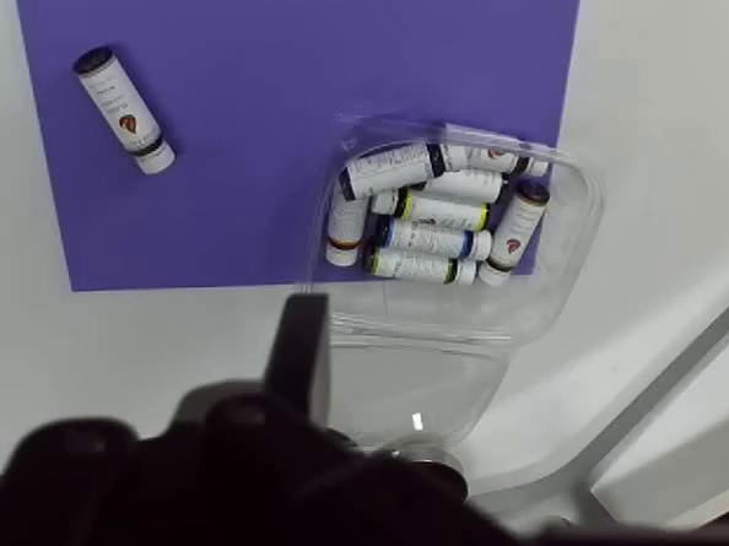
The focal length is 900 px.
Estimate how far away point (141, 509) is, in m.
0.11
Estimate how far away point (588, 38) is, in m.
0.57
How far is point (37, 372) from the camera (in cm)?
65.6
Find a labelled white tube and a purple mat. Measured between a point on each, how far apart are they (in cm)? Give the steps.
Labelled white tube: at (124, 106), depth ≈ 52.0 cm
Purple mat: at (304, 17), depth ≈ 52.8 cm
Offset across the image ≈ 11.6 cm
Depth offset = 52.8 - 52.0 = 0.8 cm
Straight-line distance = √(offset across the image² + depth offset²) = √(11.6² + 0.8²) = 11.6 cm
